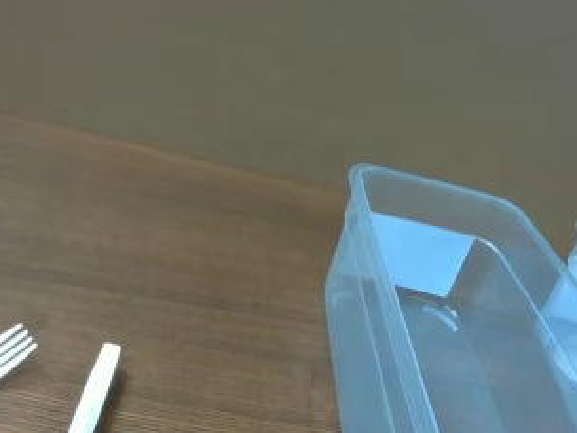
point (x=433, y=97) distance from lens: 59.0 cm.
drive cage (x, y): No drive cage in view.
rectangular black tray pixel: No rectangular black tray visible.
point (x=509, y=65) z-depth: 57.6 cm.
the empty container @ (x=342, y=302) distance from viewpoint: 40.4 cm.
